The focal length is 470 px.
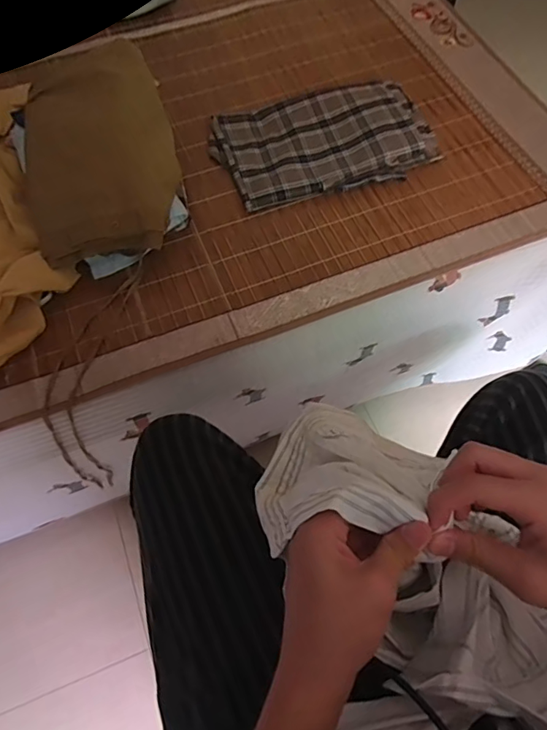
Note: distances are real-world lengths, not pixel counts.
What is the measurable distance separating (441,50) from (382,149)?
33.2 centimetres

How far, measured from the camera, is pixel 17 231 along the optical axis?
695mm

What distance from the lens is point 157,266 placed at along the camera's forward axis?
0.707 metres

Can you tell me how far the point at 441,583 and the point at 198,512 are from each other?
0.238 metres

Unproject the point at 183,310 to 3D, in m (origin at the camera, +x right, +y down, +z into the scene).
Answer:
(-0.128, -0.078, 0.675)

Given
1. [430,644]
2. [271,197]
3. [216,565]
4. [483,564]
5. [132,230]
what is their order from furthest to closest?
1. [271,197]
2. [132,230]
3. [216,565]
4. [430,644]
5. [483,564]

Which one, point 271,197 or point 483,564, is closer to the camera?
point 483,564

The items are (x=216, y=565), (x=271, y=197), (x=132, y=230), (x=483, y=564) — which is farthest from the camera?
(x=271, y=197)

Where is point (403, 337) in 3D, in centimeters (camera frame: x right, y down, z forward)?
(21.7, -4.7, 78.8)

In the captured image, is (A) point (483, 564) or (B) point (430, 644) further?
(B) point (430, 644)

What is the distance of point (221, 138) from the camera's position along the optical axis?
806 mm

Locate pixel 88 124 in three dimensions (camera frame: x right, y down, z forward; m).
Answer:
(-0.250, -0.325, 0.638)

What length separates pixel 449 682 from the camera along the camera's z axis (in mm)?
339

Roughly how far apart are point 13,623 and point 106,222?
0.849 metres

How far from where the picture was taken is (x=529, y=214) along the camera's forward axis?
0.728 m

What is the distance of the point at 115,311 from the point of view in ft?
2.215

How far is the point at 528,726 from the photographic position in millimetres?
347

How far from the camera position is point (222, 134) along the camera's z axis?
0.809 m

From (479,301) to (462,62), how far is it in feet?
1.552

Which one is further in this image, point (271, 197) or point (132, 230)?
point (271, 197)

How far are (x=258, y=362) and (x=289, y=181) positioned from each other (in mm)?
293

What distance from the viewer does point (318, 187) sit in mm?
745

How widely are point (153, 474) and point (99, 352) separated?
0.210 metres
